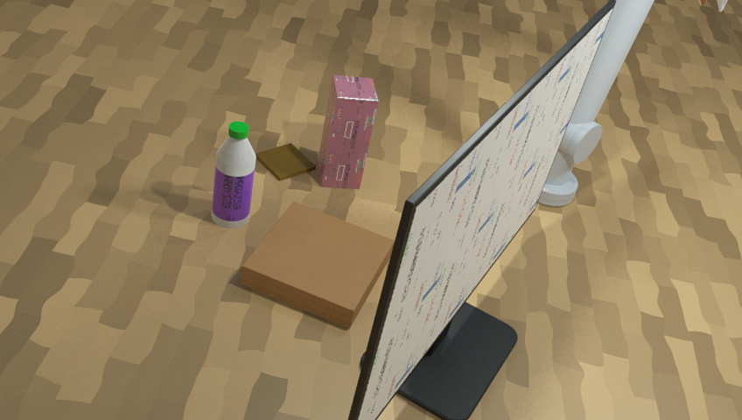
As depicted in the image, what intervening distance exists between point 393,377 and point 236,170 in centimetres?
45.7

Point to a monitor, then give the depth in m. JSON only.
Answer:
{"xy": [466, 246], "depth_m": 0.974}

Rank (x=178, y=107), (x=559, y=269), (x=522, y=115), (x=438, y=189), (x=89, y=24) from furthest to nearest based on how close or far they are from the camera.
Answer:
(x=89, y=24), (x=178, y=107), (x=559, y=269), (x=522, y=115), (x=438, y=189)

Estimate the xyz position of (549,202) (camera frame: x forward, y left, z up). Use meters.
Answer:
(1.515, -0.331, 0.014)

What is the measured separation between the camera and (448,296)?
101.6 centimetres

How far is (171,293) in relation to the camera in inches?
46.60

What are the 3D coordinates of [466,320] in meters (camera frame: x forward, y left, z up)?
(1.235, -0.145, -0.167)

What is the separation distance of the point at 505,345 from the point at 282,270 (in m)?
0.35

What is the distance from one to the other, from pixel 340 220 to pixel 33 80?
26.66 inches

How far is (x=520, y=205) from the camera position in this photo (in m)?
1.19

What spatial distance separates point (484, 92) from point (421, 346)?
939mm

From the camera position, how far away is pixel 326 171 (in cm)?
142.2

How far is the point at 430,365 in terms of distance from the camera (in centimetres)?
115.3

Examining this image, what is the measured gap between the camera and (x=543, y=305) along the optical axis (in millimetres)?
1307

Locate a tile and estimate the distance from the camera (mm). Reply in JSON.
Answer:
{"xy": [285, 162], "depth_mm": 1468}

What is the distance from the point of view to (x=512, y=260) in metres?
1.38

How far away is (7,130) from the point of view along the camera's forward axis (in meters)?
1.41

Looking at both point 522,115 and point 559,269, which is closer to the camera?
point 522,115

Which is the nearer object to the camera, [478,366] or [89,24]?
[478,366]
